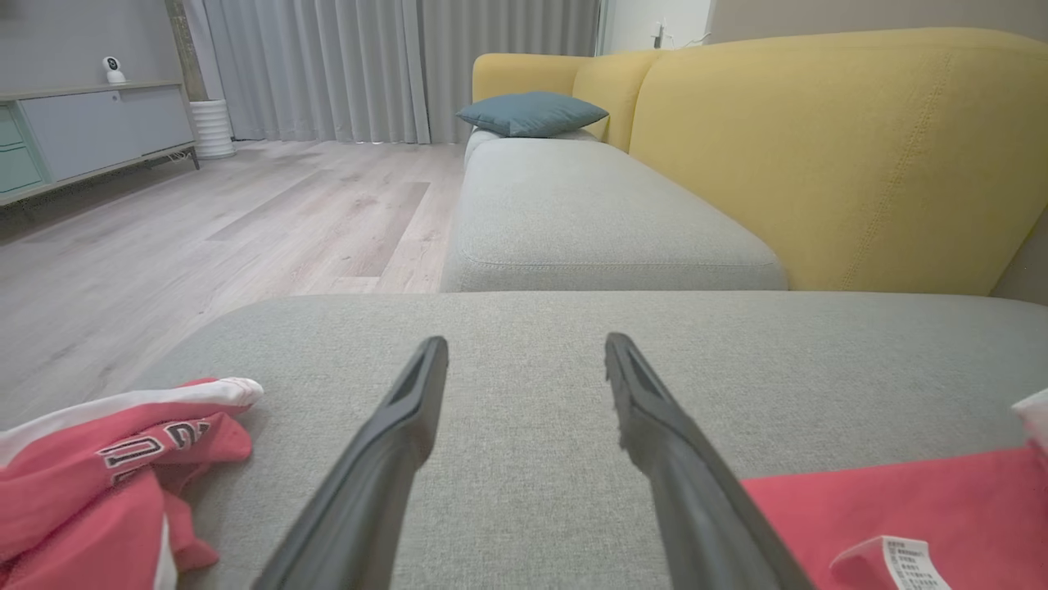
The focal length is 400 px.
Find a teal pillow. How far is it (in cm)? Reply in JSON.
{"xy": [533, 113], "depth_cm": 156.0}
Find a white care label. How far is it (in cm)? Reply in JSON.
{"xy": [907, 560], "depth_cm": 15.8}
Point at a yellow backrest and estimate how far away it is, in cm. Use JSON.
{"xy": [856, 138], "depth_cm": 56.2}
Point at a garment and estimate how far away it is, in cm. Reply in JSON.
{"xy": [100, 461], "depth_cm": 15.3}
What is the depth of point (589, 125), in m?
1.829
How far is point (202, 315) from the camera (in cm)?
102.8
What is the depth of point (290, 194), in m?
2.015
